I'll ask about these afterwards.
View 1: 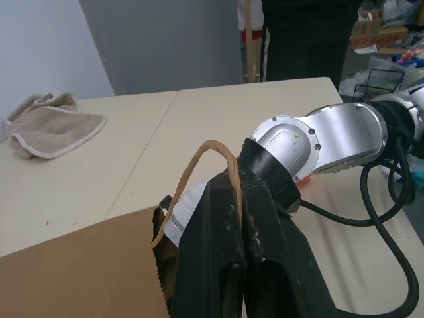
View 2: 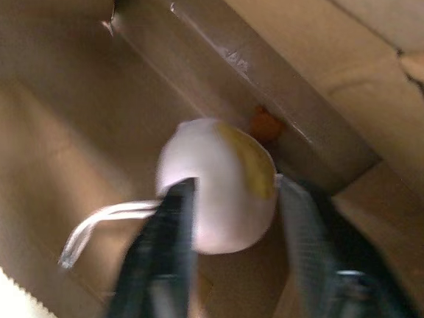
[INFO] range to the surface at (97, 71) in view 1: 921 millimetres
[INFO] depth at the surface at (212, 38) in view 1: 919 millimetres
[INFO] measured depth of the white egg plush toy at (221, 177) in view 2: 130 millimetres
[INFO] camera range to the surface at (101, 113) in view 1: 654 millimetres
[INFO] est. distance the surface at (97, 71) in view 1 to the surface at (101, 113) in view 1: 354 millimetres
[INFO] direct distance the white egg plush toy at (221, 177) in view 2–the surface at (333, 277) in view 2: 74 millimetres
